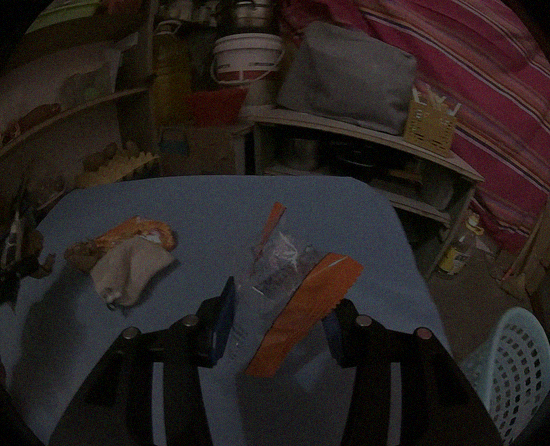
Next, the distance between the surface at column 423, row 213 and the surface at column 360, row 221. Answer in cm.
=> 49.4 centimetres.
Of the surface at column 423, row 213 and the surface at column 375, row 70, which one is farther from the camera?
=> The surface at column 423, row 213.
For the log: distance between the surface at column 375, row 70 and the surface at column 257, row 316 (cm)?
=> 69.8 centimetres.
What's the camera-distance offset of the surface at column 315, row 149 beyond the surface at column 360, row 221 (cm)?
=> 43.9 centimetres.
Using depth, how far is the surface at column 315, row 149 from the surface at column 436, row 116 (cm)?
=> 43.9 centimetres.
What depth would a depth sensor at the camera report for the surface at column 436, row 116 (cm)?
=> 41.4 centimetres.
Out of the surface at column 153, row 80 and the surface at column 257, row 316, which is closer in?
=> The surface at column 257, row 316.
